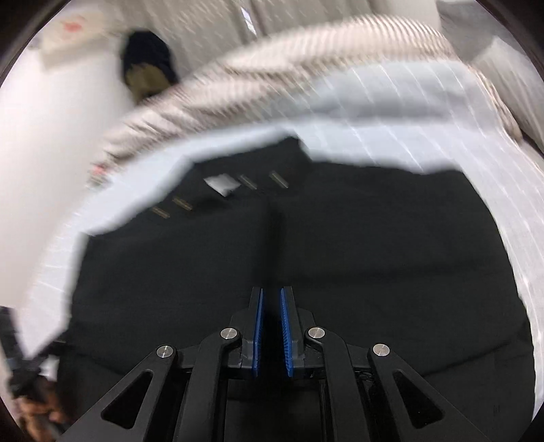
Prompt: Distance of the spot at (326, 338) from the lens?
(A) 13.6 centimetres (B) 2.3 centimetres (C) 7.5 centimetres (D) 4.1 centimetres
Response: C

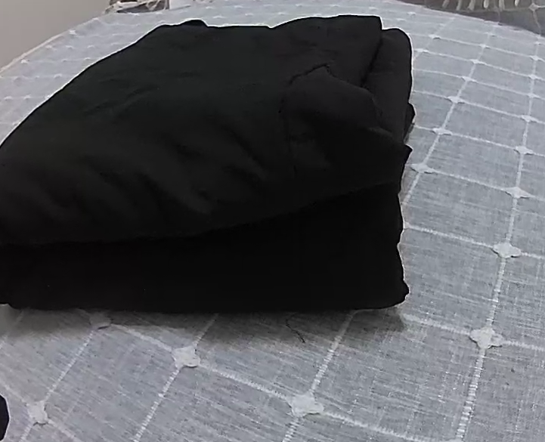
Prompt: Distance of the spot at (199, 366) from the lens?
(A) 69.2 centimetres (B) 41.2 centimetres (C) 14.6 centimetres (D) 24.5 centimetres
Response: D

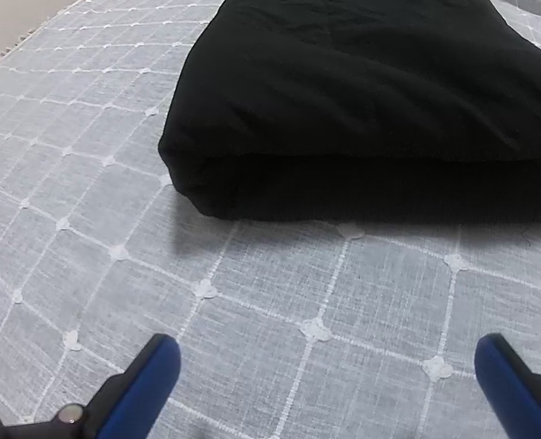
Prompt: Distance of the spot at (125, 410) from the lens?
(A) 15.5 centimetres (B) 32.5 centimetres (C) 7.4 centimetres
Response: C

